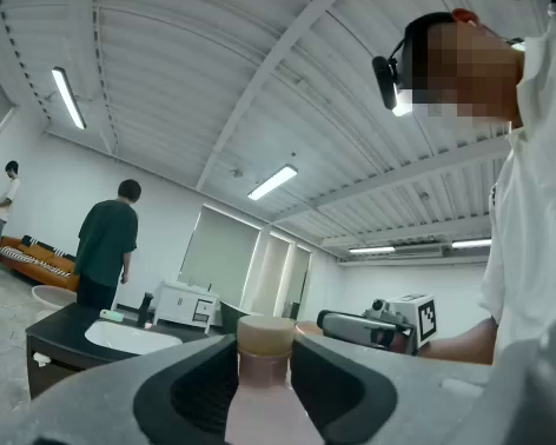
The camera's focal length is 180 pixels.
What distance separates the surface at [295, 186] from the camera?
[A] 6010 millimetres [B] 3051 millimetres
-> [B] 3051 millimetres
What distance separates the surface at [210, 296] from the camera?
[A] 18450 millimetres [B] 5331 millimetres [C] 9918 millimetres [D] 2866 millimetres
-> [D] 2866 millimetres
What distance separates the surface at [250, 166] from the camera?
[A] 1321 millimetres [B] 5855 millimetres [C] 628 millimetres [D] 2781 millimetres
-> [D] 2781 millimetres
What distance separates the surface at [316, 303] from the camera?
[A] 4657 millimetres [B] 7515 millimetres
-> [A] 4657 millimetres
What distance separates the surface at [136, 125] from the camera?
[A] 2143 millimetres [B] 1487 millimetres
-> [A] 2143 millimetres
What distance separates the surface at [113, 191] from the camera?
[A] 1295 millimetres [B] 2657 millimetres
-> [B] 2657 millimetres
